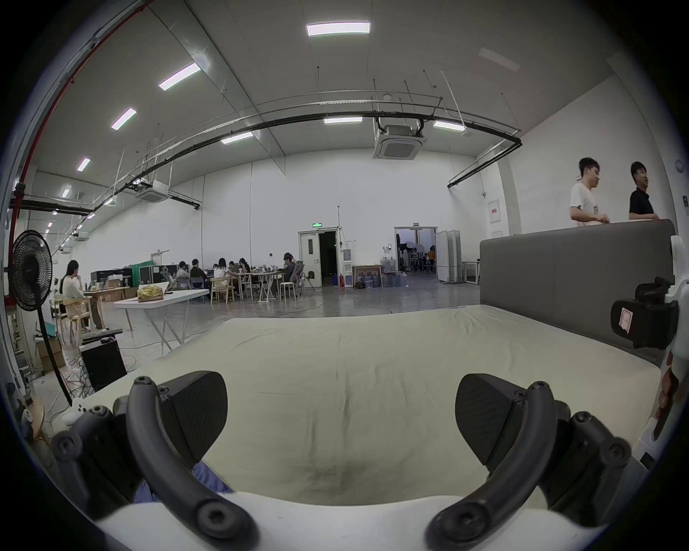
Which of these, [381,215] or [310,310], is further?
[381,215]

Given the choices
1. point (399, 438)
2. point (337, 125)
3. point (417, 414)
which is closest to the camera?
point (399, 438)

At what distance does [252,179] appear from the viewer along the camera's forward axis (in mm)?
7120

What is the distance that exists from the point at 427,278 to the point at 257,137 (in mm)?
7813

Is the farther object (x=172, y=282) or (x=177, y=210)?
(x=177, y=210)

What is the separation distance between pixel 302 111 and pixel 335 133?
182.7cm

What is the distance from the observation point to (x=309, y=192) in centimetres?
720.6

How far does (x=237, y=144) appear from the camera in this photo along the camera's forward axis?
5.54 meters

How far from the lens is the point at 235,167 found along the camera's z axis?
705.0cm

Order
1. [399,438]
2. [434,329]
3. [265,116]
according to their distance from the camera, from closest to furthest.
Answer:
[399,438]
[434,329]
[265,116]

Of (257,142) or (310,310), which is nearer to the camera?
(310,310)

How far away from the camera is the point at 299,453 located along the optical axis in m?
0.30

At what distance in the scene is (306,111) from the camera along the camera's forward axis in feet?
14.58

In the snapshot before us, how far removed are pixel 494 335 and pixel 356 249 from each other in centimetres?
671.1

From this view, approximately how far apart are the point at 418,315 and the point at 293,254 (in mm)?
6626

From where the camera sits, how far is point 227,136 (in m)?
3.15

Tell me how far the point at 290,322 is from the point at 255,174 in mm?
7998

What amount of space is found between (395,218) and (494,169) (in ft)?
15.78

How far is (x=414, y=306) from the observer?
3773 millimetres

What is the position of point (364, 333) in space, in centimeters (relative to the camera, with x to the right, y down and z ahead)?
(10.1, 29.7, 102.6)

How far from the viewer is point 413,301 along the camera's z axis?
4.24m

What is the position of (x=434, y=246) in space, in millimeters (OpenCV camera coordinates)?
(3625, -1206, 7670)

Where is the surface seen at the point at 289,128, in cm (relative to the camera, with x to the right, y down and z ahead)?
(-179.4, -480.4, 531.8)
